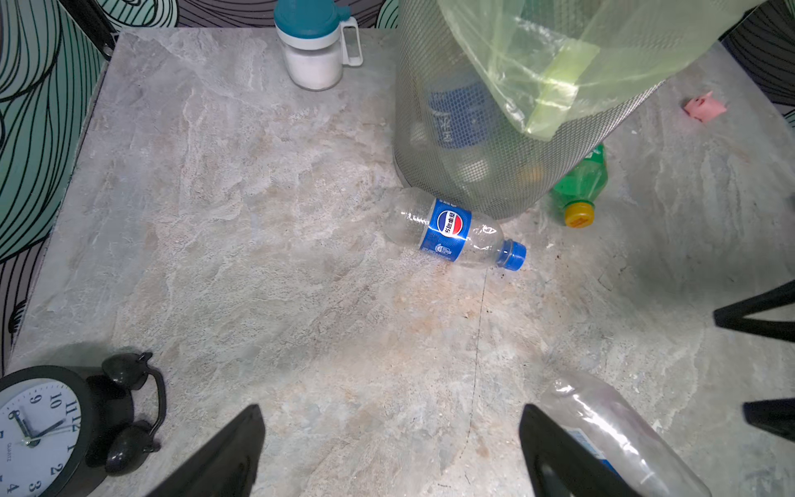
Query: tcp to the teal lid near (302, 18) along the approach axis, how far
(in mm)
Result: 388 mm
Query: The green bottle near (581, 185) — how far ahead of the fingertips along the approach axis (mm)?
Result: 275 mm
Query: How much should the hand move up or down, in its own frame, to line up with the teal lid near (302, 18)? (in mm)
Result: 182 mm up
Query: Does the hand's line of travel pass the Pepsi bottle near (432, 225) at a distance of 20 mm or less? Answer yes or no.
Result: No
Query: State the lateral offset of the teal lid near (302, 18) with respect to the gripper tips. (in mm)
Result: 109 mm left
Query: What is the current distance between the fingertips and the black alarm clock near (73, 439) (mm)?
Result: 291 mm
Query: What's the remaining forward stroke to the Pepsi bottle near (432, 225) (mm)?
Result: 211 mm
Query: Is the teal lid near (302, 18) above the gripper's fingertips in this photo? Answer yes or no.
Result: Yes
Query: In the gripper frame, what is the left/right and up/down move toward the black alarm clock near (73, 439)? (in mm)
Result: 248 mm left, then 130 mm down
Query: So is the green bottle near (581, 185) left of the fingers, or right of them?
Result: Right
